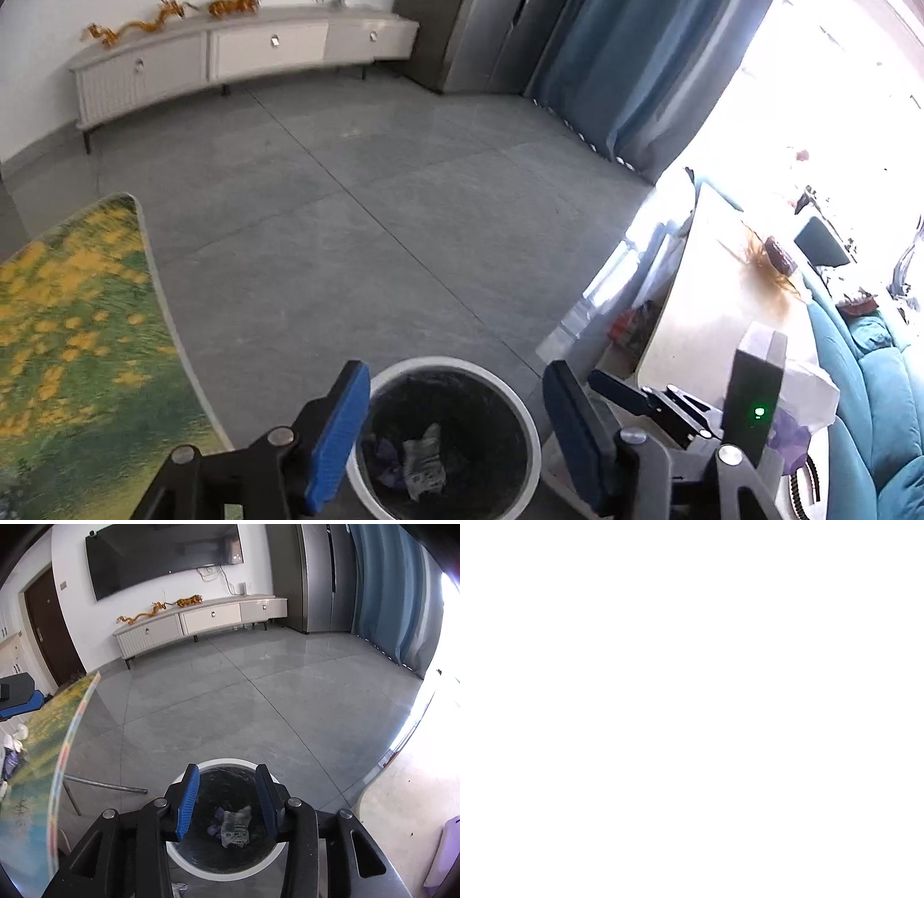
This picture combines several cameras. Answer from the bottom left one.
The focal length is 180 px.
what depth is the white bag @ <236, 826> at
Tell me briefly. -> The white bag @ <236, 826> sits about 0.41 meters away.
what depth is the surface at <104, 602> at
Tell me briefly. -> Looks like 1.12 meters.
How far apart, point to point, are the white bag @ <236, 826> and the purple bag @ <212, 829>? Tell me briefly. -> 0.06 meters or so.
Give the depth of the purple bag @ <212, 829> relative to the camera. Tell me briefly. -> Looks like 0.41 meters.
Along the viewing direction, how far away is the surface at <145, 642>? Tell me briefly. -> 1.38 meters or so.
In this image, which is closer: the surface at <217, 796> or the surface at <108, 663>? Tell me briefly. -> The surface at <217, 796>.
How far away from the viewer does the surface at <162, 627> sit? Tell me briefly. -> Looks like 1.36 meters.
